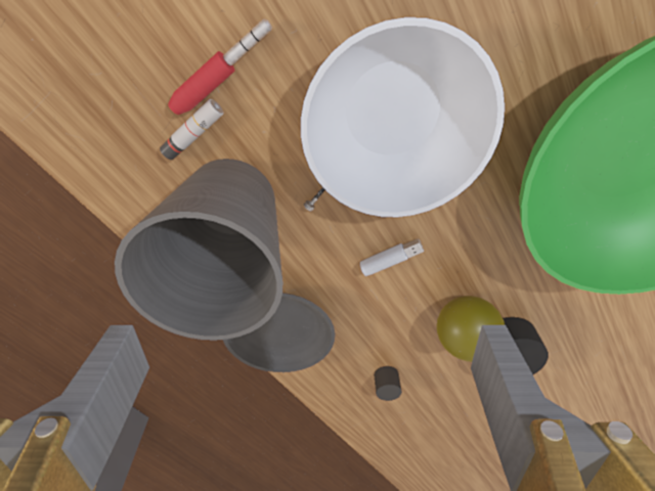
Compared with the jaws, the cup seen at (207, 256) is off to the left.
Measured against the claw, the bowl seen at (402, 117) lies right.
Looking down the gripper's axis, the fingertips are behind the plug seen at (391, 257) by 6 inches.
